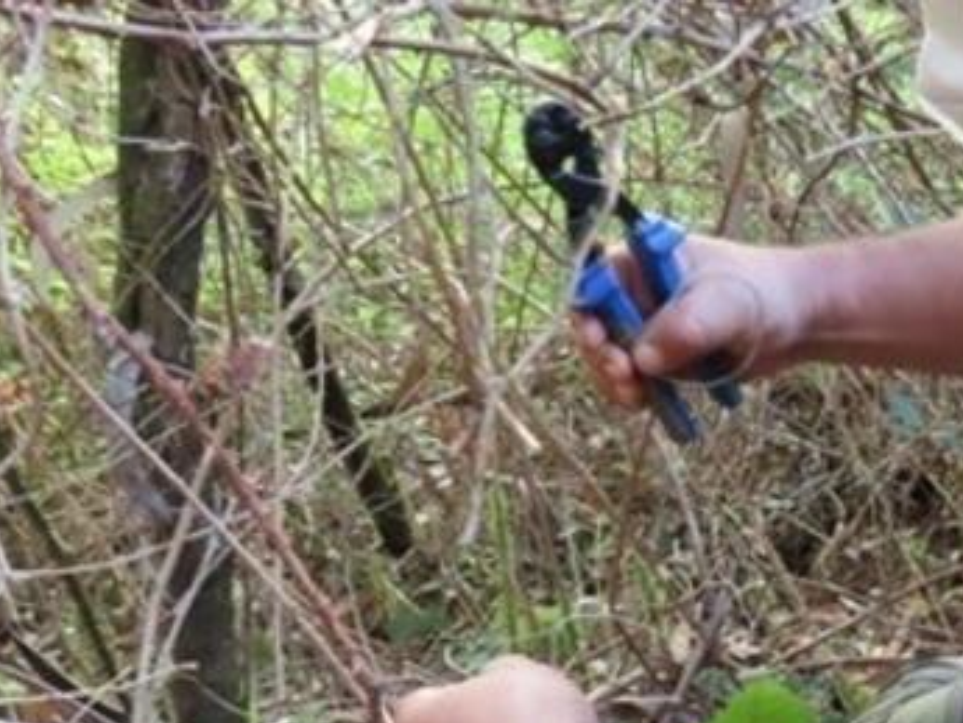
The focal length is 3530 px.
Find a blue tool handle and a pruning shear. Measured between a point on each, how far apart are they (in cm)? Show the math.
Blue tool handle: at (671, 283), depth ≈ 159.0 cm
Pruning shear: at (598, 274), depth ≈ 156.2 cm
Difference in the image plane ≈ 3.1 cm
Depth difference = 159.0 - 156.2 = 2.8 cm
Distance = √(difference in the image plane² + depth difference²) = √(3.1² + 2.8²) = 4.2 cm
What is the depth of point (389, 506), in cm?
203.4
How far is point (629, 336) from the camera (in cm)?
157.0
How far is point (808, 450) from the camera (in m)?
2.199
